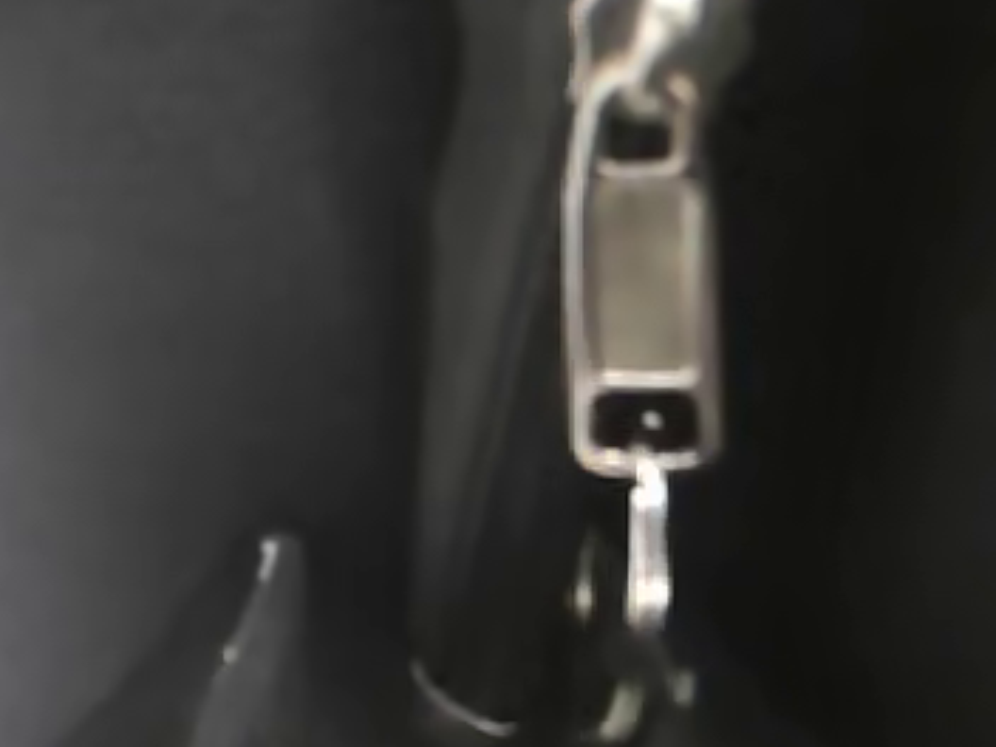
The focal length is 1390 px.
The Euclidean distance from the gripper fingertips to the zipper at column 643, row 298 is 0.044 m.
